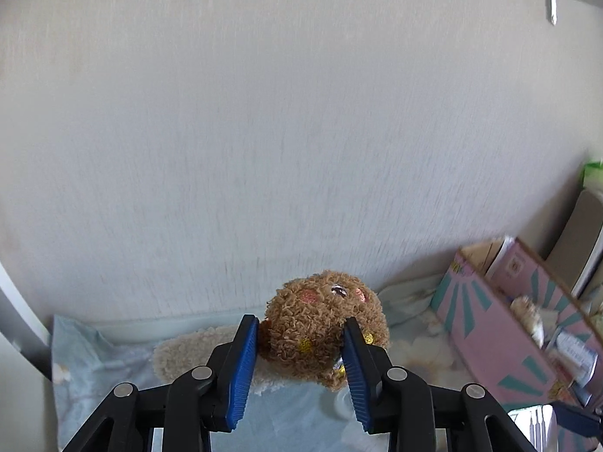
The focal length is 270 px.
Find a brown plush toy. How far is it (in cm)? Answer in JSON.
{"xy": [300, 330], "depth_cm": 11.5}
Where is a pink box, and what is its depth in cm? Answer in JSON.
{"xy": [470, 328], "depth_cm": 27.4}
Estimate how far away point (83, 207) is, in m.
0.177
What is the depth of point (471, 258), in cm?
32.8
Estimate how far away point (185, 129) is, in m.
0.170
